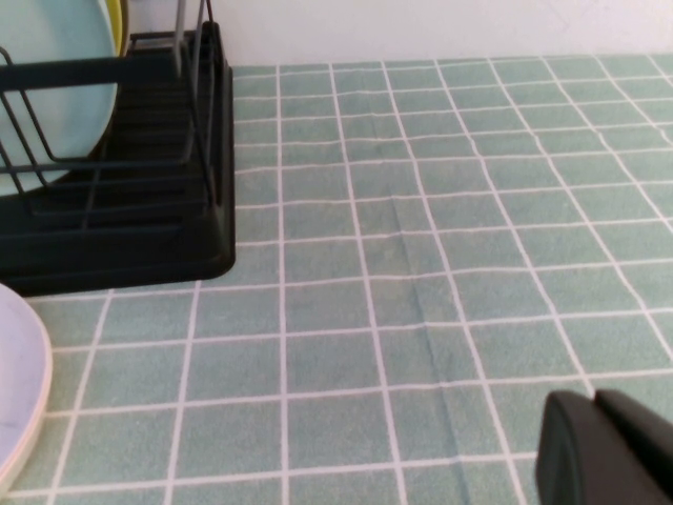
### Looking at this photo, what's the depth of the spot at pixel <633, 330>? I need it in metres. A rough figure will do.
0.36 m

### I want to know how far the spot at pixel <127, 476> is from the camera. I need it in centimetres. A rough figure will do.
30 cm

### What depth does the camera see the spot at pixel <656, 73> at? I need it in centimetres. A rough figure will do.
58 cm

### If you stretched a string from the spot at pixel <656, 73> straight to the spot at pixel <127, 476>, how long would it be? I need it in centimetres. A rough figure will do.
56 cm

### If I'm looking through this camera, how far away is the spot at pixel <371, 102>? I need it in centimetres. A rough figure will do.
54 cm

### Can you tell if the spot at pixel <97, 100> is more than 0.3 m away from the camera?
yes

